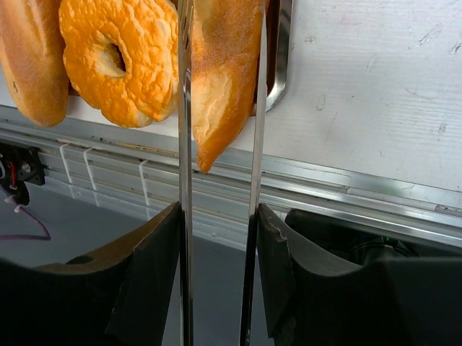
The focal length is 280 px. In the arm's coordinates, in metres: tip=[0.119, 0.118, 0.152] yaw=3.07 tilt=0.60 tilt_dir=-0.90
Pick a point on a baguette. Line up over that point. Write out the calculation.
Baguette: pixel (31, 40)
Where the gripper would land: (289, 133)
Gap right in the picture ~ -0.247 m
Gap up in the picture ~ 0.080 m
Picture right, in the arm's axes = (cos(yaw), sin(yaw)) = (cos(3.07), sin(3.07)) = (-0.997, 0.072)
Picture up, in the arm's axes = (-sin(yaw), cos(yaw)) = (-0.072, -0.997)
Move = gap right * picture right + gap up * picture up = -0.247 * (-0.997, 0.072) + 0.080 * (-0.072, -0.997) = (0.240, -0.098) m
Target = tip + move = (0.119, 0.118) + (0.240, -0.098) = (0.359, 0.020) m
Distance to move = sqrt(0.240**2 + (-0.098)**2) = 0.259 m
Lined up already (within 0.02 m)? 0.259 >= 0.02, so no
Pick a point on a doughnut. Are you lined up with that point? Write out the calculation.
Doughnut: pixel (110, 57)
Where the gripper would land: (289, 133)
Gap right in the picture ~ -0.172 m
Gap up in the picture ~ 0.064 m
Picture right, in the arm's axes = (cos(yaw), sin(yaw)) = (cos(3.07), sin(3.07)) = (-0.997, 0.072)
Picture up, in the arm's axes = (-sin(yaw), cos(yaw)) = (-0.072, -0.997)
Move = gap right * picture right + gap up * picture up = -0.172 * (-0.997, 0.072) + 0.064 * (-0.072, -0.997) = (0.167, -0.076) m
Target = tip + move = (0.119, 0.118) + (0.167, -0.076) = (0.286, 0.042) m
Distance to move = sqrt(0.167**2 + (-0.076)**2) = 0.183 m
Lined up (within 0.02 m)? 0.183 >= 0.02, so no
